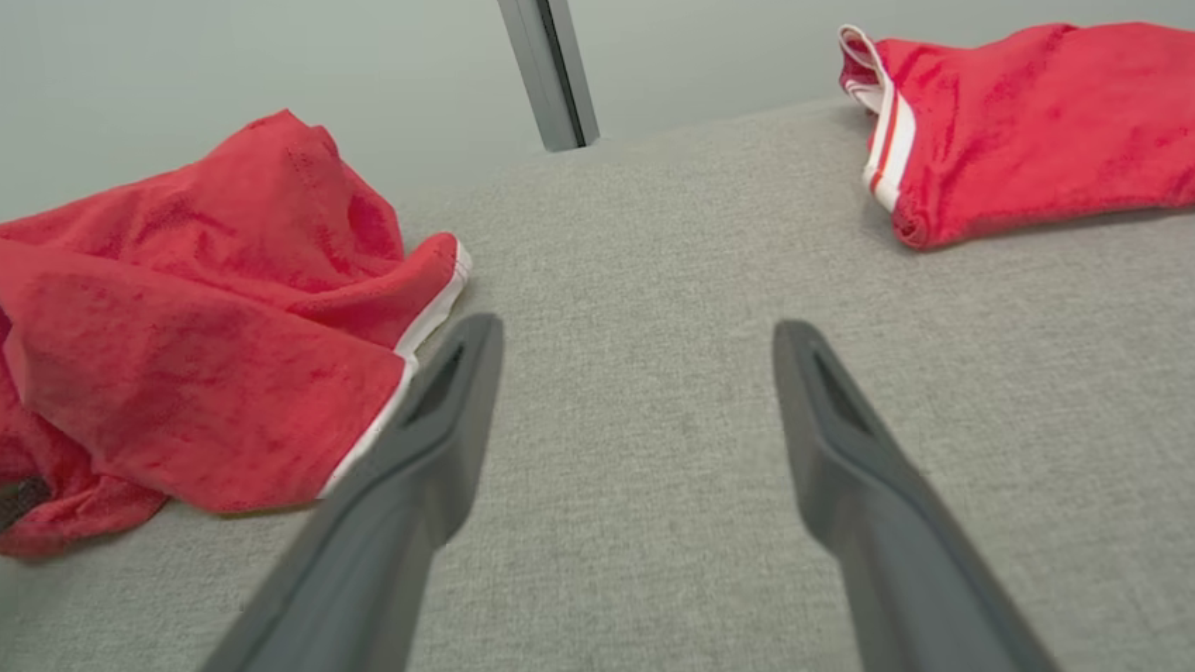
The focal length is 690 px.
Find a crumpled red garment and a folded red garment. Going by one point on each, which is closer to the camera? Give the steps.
Crumpled red garment: pixel (199, 364), depth: about 21.8 cm
Folded red garment: pixel (1085, 124), depth: about 30.0 cm
Compare the depths: 21.8 < 30.0
Closer: crumpled red garment
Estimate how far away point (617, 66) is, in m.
0.70
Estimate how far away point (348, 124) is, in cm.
72.7
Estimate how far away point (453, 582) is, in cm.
20.4
